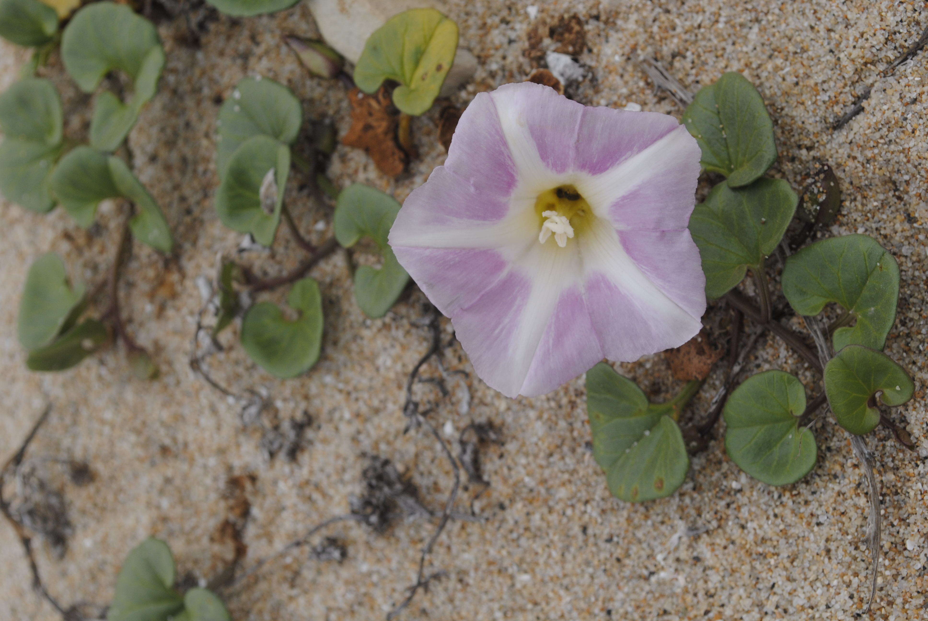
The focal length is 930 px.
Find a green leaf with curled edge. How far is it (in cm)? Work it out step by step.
Position in the image: (633, 438)
Edge pixels: (596, 366), (664, 496)
Size in pixels = sqrt((664 - 596)**2 + (496 - 366)**2) = 147 px
Physical size ~ 2.3 cm
Depth = focal length * physical size / size in pixels = 930 * 2.3 / 147 = 14.6 cm
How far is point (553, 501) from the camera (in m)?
0.16
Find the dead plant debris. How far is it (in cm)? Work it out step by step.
Position in the image: (376, 130)
Edge pixels: (358, 88), (394, 176)
Size in pixels = sqrt((394 - 358)**2 + (176 - 88)**2) = 95 px
Physical size ~ 1.7 cm
Depth = focal length * physical size / size in pixels = 930 * 1.7 / 95 = 16.6 cm
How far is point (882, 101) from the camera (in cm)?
13.8
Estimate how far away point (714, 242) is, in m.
0.14
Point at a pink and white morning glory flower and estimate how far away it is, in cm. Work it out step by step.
Position in the image: (557, 236)
Edge pixels: (390, 244), (688, 230)
Size in pixels = sqrt((688 - 390)**2 + (244 - 230)**2) = 298 px
Physical size ~ 3.9 cm
Depth = focal length * physical size / size in pixels = 930 * 3.9 / 298 = 12.2 cm
